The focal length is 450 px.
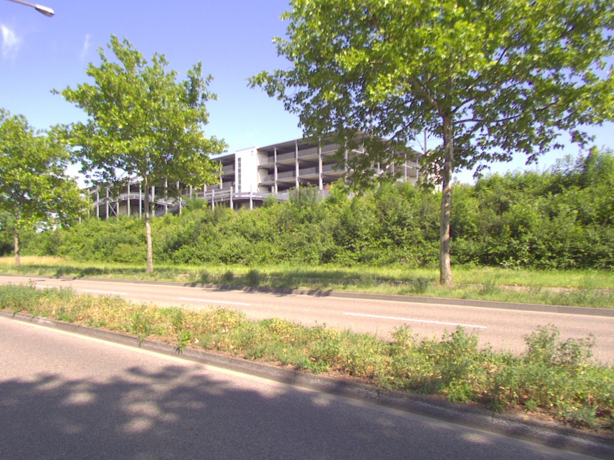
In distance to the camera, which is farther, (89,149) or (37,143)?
(37,143)

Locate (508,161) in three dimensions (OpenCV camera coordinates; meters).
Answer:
(6.26, -2.08, 14.96)

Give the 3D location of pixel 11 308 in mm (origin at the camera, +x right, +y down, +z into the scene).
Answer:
(-6971, 1793, 10042)

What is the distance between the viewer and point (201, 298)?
14.3 m

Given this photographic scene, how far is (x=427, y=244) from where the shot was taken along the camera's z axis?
2751 cm

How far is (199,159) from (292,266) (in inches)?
419

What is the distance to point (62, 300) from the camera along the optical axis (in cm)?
1027

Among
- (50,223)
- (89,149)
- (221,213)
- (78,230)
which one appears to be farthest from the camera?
(78,230)

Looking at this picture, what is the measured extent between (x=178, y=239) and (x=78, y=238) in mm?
27955

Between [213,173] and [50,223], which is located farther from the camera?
[50,223]

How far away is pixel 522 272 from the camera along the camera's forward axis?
2062cm

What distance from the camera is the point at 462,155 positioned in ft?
53.7

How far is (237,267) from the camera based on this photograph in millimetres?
33062

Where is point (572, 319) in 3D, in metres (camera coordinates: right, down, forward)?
(5.31, 1.76, 9.66)

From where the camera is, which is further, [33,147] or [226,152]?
[33,147]

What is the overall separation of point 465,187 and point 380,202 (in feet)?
20.8

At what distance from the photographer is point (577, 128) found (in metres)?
14.1

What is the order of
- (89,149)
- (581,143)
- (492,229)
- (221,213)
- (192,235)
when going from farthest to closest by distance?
(221,213) → (192,235) → (492,229) → (89,149) → (581,143)

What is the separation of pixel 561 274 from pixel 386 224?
12.1m

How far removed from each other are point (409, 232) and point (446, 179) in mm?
14352

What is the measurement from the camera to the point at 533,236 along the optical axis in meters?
22.6

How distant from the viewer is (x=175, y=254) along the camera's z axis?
1529 inches

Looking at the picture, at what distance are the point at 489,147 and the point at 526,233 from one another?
8.85 meters
